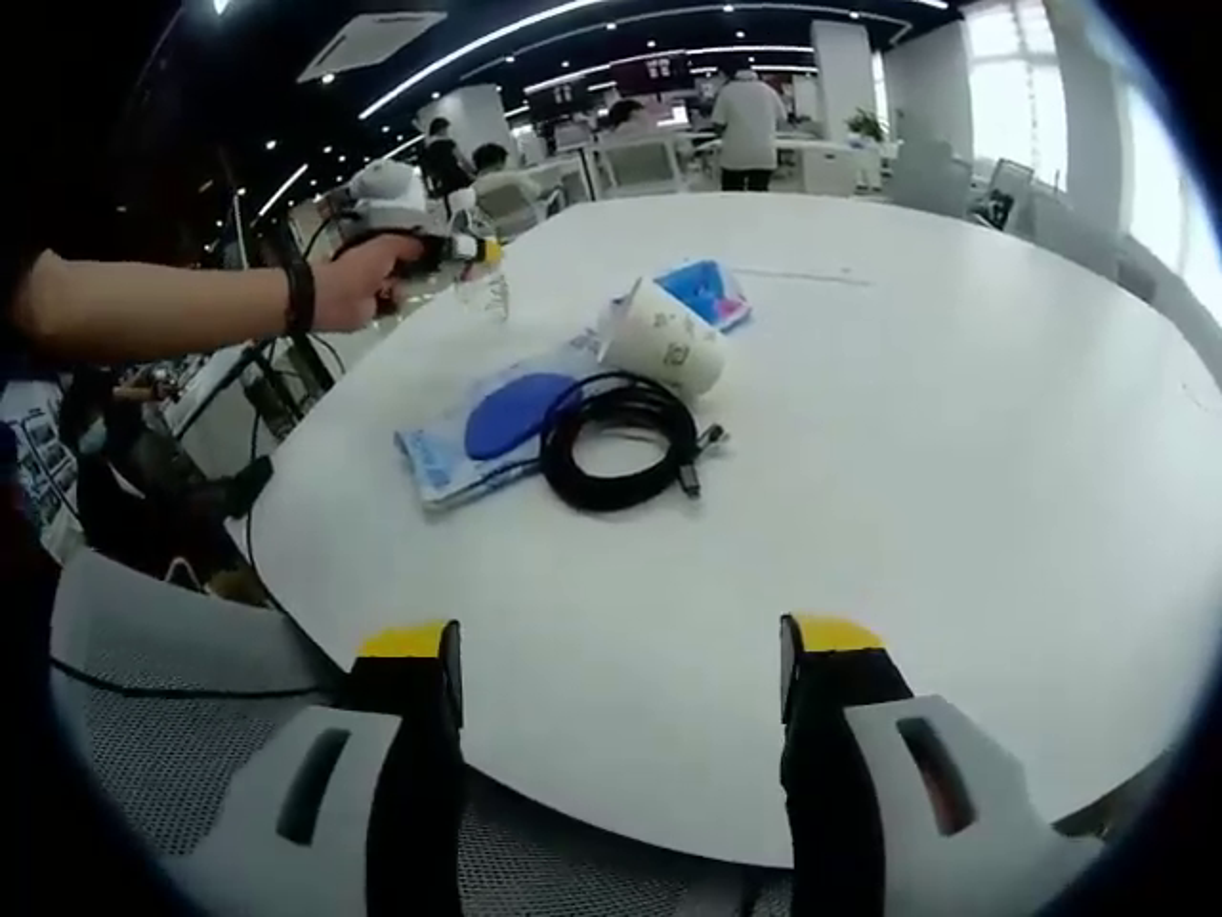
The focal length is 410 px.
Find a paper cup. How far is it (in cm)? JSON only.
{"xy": [655, 339], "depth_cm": 26.6}
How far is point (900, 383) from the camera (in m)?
0.28
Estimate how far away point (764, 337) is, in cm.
35.7
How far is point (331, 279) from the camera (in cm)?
24.5
